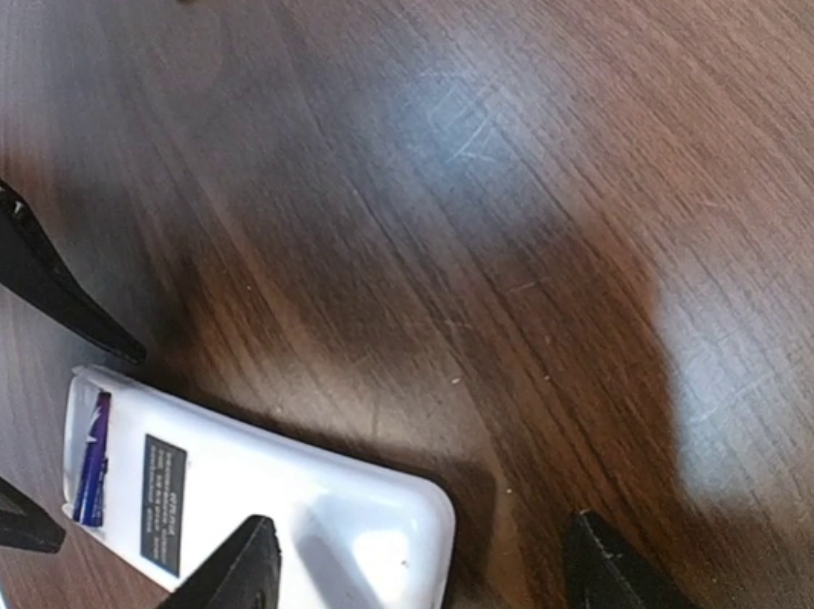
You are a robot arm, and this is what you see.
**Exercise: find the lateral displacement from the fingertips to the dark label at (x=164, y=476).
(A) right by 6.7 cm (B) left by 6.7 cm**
B

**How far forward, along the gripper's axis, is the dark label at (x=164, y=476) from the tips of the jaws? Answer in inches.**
0.9 in

